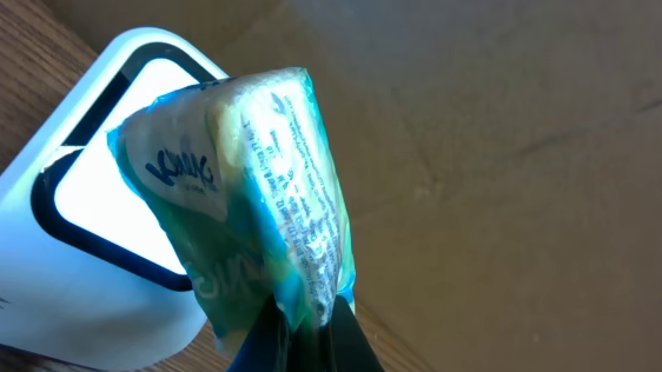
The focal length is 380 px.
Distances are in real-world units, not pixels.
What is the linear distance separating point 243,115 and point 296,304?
0.04m

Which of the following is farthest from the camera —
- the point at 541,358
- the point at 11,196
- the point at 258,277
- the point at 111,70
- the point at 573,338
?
the point at 541,358

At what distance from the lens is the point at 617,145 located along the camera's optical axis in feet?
0.66

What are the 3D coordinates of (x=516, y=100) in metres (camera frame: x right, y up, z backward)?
(0.094, 0.044, -0.198)

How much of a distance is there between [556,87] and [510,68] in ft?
0.08

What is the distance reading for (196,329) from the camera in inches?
5.74

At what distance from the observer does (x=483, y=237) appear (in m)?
0.27

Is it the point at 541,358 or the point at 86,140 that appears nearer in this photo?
the point at 86,140

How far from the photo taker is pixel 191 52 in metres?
0.16

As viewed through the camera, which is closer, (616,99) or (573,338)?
(616,99)

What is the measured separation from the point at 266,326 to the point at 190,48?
0.13 m

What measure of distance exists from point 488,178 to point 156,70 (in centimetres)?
19.0

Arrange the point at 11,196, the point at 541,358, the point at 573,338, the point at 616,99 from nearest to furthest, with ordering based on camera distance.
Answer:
the point at 11,196 → the point at 616,99 → the point at 573,338 → the point at 541,358

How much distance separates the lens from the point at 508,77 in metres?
0.19

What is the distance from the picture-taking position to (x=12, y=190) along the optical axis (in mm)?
109

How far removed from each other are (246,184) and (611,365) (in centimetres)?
39.3

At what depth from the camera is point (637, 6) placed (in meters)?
0.16

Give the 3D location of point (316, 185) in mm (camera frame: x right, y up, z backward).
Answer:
(-3, 0, -80)

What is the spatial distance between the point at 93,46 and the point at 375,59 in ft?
0.54

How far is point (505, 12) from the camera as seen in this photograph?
0.17 meters

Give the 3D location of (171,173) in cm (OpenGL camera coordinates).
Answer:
(-3.3, 0.3, -7.7)

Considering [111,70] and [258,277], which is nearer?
[258,277]

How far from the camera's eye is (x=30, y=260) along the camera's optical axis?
11.1cm
